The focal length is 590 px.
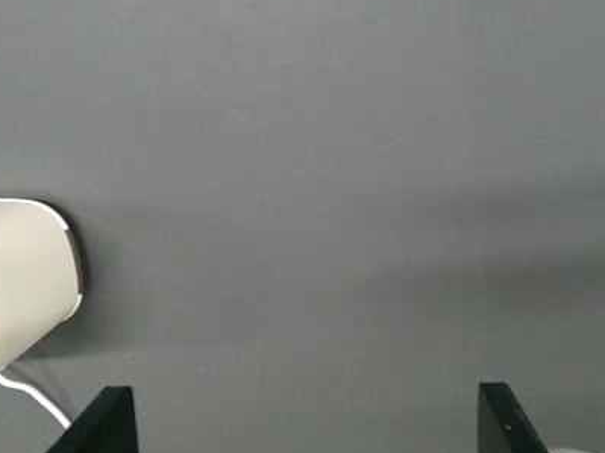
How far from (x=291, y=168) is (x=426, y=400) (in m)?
0.286

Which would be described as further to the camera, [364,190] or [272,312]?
[272,312]

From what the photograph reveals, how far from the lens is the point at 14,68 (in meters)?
0.578

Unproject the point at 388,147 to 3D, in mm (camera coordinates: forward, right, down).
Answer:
(551, 83, -75)

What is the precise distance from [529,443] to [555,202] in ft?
1.557

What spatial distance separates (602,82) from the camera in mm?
506

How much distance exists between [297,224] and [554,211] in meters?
0.249

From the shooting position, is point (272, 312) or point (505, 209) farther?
point (272, 312)

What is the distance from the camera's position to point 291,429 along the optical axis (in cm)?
65.8

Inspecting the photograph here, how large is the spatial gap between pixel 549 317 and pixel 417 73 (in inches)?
10.95

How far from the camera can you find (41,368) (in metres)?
0.676

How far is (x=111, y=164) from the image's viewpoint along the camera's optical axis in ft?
1.948

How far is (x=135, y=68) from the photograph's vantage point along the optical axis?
1.844 ft

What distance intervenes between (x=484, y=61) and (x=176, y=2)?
28.6 cm

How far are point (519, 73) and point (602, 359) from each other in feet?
1.005

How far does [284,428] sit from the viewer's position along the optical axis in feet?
2.162

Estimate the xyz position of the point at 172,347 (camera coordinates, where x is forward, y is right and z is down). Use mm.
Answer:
(647, -138, 129)

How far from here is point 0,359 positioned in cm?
50.9

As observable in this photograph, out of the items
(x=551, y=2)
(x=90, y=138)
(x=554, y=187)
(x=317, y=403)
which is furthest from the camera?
(x=317, y=403)

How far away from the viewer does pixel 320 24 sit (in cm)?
52.6

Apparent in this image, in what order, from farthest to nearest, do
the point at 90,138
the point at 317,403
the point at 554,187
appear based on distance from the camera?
the point at 317,403 > the point at 90,138 > the point at 554,187

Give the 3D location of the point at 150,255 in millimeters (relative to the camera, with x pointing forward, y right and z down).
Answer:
(618, -154, 29)

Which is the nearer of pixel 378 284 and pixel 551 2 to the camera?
pixel 551 2
